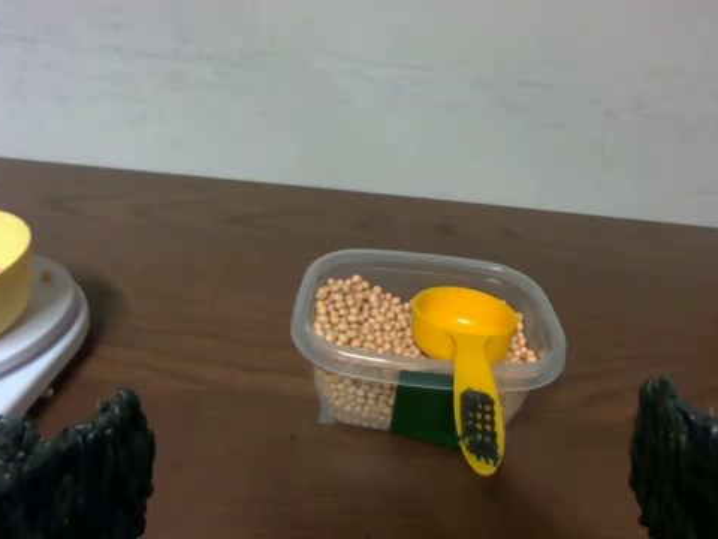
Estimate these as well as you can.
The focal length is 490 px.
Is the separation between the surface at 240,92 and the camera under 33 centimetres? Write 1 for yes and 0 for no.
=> 0
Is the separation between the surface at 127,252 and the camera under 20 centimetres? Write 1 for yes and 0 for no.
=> 0
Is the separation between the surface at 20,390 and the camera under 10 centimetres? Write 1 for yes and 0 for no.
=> 0
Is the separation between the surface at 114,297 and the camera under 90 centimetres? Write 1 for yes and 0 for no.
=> 1
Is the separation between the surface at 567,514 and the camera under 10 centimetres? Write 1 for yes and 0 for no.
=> 0
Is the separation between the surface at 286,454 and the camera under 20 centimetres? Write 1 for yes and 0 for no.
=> 0
